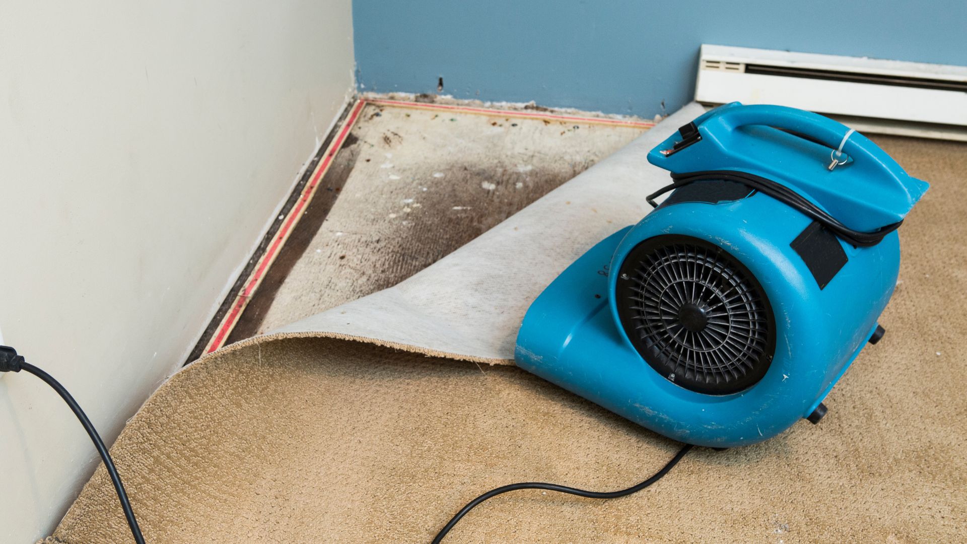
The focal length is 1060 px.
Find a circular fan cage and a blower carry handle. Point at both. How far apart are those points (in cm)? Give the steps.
Circular fan cage: pixel (695, 314), depth ≈ 129.8 cm
Blower carry handle: pixel (809, 130), depth ≈ 130.9 cm
Offset across the image ≈ 26.7 cm
Depth offset = 130.9 - 129.8 = 1.1 cm
Distance = sqrt(offset across the image^2 + depth offset^2) = sqrt(26.7^2 + 1.1^2) = 26.7 cm
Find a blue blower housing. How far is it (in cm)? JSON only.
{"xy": [733, 280], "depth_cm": 126.7}
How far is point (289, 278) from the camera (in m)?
1.769
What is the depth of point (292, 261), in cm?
181.5
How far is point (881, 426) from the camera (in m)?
1.475
